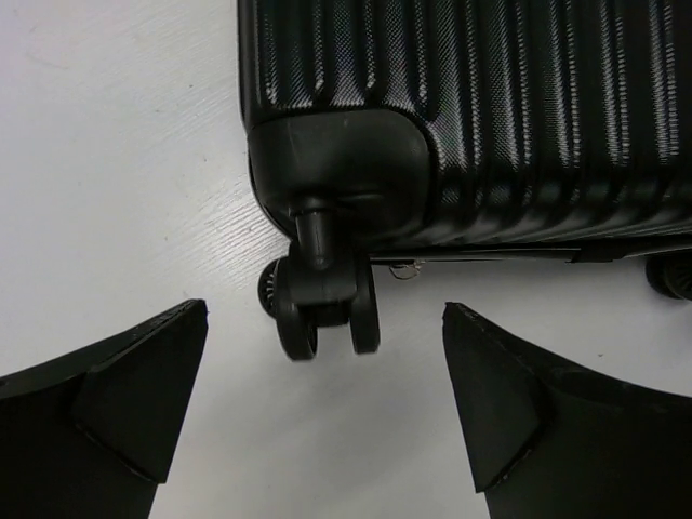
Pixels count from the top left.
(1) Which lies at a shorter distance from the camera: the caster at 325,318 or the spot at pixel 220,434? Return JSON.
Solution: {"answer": "caster at 325,318"}
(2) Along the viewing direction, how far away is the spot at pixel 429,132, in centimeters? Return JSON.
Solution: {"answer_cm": 17.0}
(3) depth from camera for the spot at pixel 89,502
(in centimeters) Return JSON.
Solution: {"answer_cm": 8.2}
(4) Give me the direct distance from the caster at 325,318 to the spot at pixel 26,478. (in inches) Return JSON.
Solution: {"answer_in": 5.8}
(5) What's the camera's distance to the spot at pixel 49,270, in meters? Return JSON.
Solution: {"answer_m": 0.363}
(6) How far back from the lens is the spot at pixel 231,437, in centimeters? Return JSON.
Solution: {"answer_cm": 36.4}
